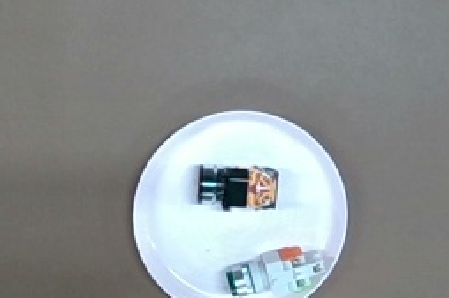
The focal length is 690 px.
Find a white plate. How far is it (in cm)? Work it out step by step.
Pixel: (188, 240)
Opposite edges: (133, 216), (347, 216)
Apparent span = 347 - 133 = 214 px
Actual span ≈ 18.6 cm
Depth = focal length · actual span / apparent span = 690 · 18.6 / 214 = 60.0 cm
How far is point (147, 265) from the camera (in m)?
0.60
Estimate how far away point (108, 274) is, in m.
0.62
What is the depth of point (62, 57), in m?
0.59
